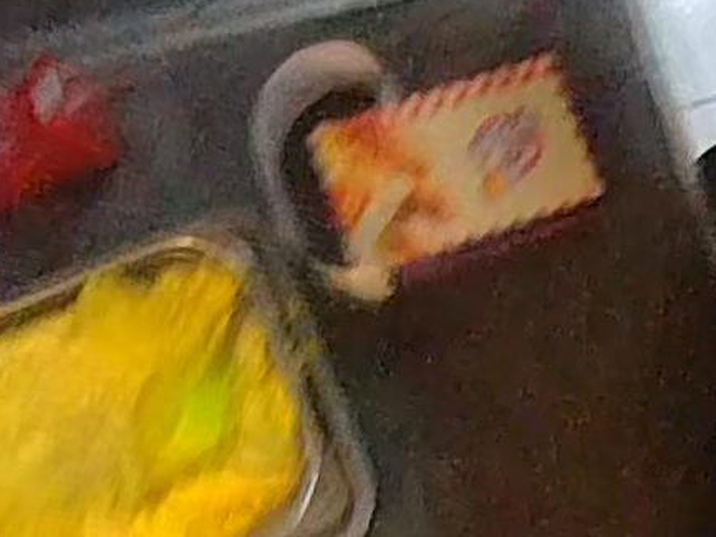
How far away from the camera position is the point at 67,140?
2.559 feet

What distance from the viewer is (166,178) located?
79.4cm

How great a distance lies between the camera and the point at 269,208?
2.289 ft

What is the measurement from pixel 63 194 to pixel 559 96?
14.76 inches

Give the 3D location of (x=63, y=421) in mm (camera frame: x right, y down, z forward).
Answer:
(-192, 100, 705)

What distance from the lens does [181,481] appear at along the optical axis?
0.67 metres

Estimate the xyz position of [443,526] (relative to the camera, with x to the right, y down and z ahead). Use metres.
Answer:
(0.058, 0.172, 0.683)

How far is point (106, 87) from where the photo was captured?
80.0cm

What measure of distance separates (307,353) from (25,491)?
0.20 m

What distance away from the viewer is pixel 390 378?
693mm

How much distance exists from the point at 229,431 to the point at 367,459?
94mm

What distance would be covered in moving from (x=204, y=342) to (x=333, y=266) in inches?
4.02

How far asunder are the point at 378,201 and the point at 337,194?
0.093 ft

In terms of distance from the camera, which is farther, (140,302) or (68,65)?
(68,65)

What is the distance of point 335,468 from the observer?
684 millimetres

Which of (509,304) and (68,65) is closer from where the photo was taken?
(509,304)

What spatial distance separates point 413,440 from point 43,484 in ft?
0.79

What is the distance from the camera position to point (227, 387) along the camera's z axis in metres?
0.70

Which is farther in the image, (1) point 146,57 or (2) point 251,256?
(1) point 146,57

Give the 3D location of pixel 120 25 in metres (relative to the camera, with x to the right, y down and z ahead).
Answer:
(-0.185, -0.192, 0.821)

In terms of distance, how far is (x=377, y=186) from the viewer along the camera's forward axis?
68.9 cm
